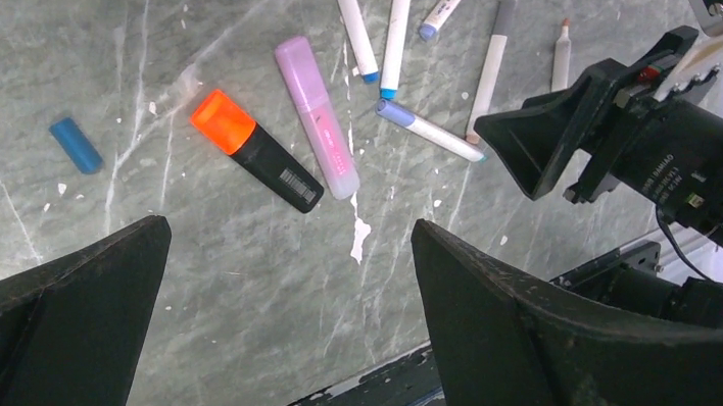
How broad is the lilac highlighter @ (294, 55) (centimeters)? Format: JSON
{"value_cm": 2.3}
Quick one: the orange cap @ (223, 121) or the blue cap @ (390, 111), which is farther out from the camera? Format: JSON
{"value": "blue cap"}
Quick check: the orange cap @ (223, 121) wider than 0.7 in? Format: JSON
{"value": true}
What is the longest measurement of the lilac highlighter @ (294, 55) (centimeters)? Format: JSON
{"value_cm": 11.7}
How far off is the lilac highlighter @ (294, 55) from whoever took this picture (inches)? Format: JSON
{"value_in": 10.8}
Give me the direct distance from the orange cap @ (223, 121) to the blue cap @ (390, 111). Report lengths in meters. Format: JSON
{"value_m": 0.131}
